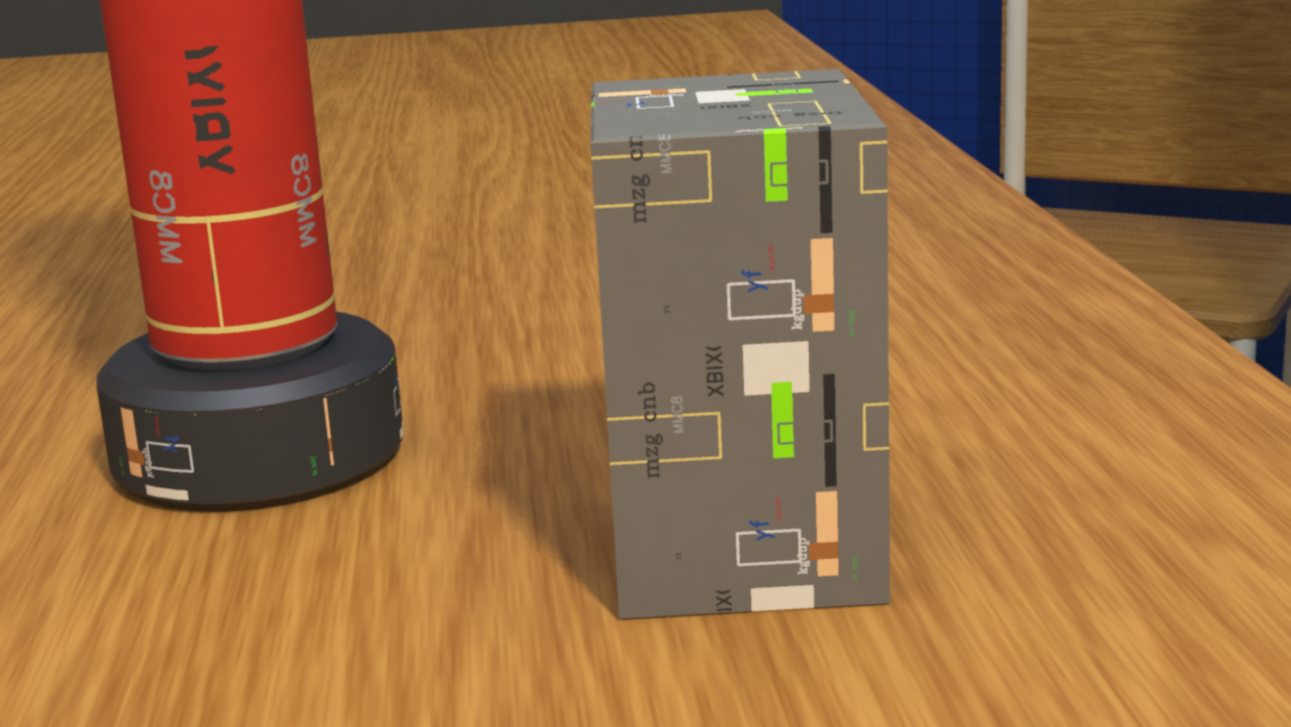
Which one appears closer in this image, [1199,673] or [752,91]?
[1199,673]

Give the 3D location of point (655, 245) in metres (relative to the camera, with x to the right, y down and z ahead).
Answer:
(0.002, -0.025, 0.383)

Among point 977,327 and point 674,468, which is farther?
point 977,327

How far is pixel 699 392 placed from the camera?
15.52 inches

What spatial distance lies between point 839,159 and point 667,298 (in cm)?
4.8

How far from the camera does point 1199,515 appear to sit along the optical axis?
1.483ft

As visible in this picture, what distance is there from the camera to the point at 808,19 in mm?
2650

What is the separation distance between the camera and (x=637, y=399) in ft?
1.294

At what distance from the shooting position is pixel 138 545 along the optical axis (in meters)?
0.467

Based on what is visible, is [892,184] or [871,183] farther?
[892,184]

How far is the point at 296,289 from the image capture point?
0.489 metres

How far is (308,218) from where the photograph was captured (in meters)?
0.490

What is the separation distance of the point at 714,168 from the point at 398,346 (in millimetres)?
266

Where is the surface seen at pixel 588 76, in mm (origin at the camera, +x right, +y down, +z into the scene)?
(-37, -187, 1153)

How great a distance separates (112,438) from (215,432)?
39 millimetres

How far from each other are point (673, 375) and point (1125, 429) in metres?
0.178

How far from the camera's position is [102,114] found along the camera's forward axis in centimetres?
110.5
